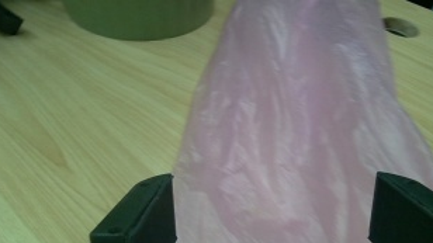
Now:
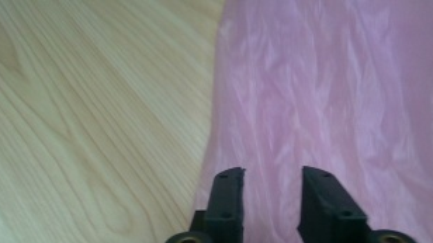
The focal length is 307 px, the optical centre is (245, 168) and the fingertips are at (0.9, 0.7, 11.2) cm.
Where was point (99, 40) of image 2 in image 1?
[120, 136]
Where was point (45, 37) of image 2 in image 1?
[81, 138]
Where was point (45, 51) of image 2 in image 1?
[83, 149]
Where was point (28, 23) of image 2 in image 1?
[67, 129]
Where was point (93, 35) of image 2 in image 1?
[116, 133]
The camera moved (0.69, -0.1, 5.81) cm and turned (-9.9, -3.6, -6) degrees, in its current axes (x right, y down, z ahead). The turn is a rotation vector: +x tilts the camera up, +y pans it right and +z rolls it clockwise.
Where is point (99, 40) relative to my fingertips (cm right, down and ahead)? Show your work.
In image 1: (120, 136)
Lens distortion: small
Without the rotation = (120, 136) rotated by (9.9, 3.6, 6) degrees = (145, 70)
Parallax in x = 145 - 99 = 46 px
Pixels from centre = 145 - 245 = -100 px
Depth = (focal length × move right - pixels from centre × move ahead) / parallax = (307 × 0.69 - (-100) × 5.81) / 46 = (211.83 - (-581)) / 46 = 792.83 / 46 = 17.2 cm
Right of the camera ≈ -8.3 cm
Down from the camera ≈ -7.3 cm
Offset = (right, down, depth) - fingertips = (-8.3, -7.3, 17.2) - (0.9, 0.7, 11.2) = (-9.2, -8.0, 6.0) cm
Between the fingers? no
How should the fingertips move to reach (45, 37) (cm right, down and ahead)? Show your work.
In image 1: (81, 138)
Lens distortion: small
Without the rotation = (81, 138) rotated by (9.9, 3.6, 6) degrees = (106, 68)
Parallax in x = 106 - 45 = 61 px
Pixels from centre = 106 - 245 = -139 px
Depth = (focal length × move right - pixels from centre × move ahead) / parallax = (307 × 0.69 - (-139) × 5.81) / 61 = (211.83 - (-807.59)) / 61 = 1019.42 / 61 = 16.7 cm
Right of the camera = (x - centre x) × depth / focal length = (45 - 245) × 16.7 / 307 = -10.9 cm
Down from the camera = (y - centre y) × depth / focal length = (37 - 168) × 16.7 / 307 = -7.1 cm
Offset = (right, down, depth) - fingertips = (-10.9, -7.1, 16.7) - (0.9, 0.7, 11.2) = (-11.8, -7.8, 5.5) cm
Between the fingers? no
